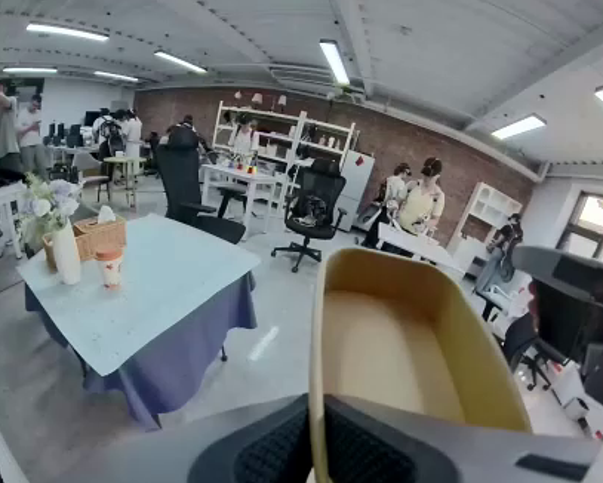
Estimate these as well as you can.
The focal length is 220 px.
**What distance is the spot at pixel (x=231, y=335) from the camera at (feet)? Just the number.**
4.4

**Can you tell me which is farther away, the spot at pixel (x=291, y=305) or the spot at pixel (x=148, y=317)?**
spot at pixel (x=291, y=305)

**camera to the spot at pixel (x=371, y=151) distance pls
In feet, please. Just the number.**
13.7

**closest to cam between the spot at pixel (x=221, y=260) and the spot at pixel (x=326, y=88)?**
spot at pixel (x=221, y=260)

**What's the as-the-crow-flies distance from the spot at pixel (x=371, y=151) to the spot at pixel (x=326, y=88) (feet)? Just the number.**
4.9

